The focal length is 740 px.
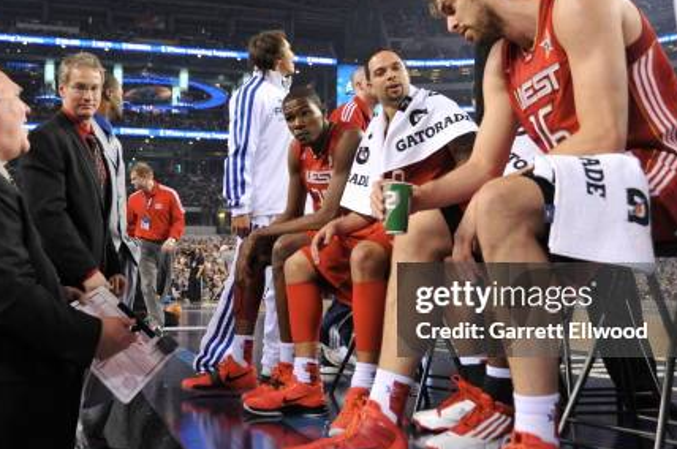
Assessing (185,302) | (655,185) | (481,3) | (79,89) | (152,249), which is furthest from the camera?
(185,302)

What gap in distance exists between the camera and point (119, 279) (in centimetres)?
313

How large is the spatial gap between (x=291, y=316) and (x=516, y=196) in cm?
168

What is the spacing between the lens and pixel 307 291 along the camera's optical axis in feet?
9.93

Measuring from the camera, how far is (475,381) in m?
2.58

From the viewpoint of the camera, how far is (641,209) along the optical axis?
144 centimetres

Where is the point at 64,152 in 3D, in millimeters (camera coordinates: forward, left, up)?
(2806, 1061, 278)

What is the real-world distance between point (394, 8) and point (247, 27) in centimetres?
572

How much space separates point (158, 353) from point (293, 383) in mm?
1111

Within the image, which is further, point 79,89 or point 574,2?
point 79,89

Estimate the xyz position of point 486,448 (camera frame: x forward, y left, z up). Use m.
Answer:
(2.14, -0.42, -0.64)

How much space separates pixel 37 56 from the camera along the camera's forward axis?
24833 millimetres

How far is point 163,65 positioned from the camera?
1048 inches

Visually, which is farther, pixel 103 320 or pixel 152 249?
pixel 152 249

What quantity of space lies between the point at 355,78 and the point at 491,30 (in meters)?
2.94

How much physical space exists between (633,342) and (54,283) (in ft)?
6.33

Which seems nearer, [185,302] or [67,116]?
[67,116]

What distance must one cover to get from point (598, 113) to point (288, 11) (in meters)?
26.2

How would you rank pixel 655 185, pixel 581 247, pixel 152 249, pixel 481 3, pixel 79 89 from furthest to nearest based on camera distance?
pixel 152 249 → pixel 79 89 → pixel 481 3 → pixel 655 185 → pixel 581 247

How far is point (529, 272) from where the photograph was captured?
1611 millimetres

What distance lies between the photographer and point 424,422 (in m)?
2.50

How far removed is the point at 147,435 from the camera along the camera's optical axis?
3036mm

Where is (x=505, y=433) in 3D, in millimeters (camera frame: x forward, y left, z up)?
(2217, -491, -618)
